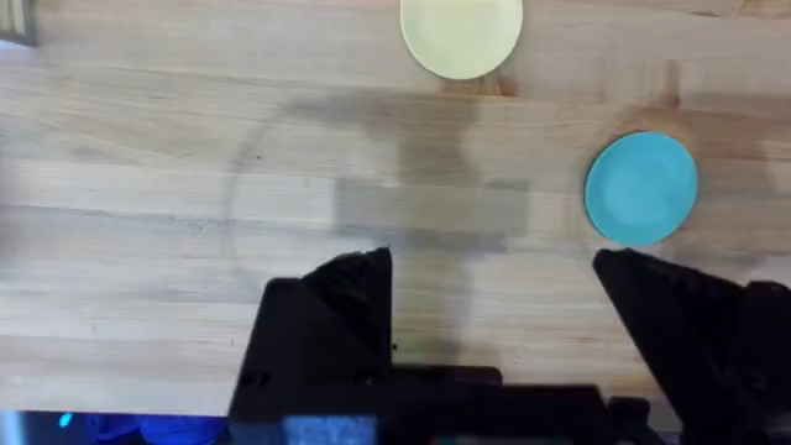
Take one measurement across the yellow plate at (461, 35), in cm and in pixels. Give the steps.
Physical span ≈ 10.5 cm
Edges: (406, 39), (517, 39)
Span in pixels = 517 − 406 = 111 px
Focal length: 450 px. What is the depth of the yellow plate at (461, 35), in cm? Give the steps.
Depth = focal length × physical span ÷ span in pixels = 450 × 10.5 ÷ 111 = 42.6 cm
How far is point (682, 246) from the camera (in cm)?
47.8
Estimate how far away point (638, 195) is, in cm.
46.1
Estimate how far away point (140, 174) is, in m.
0.44
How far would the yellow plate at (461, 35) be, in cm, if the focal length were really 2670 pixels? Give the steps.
Depth = focal length × physical span ÷ span in pixels = 2670 × 10.5 ÷ 111 = 252.6 cm
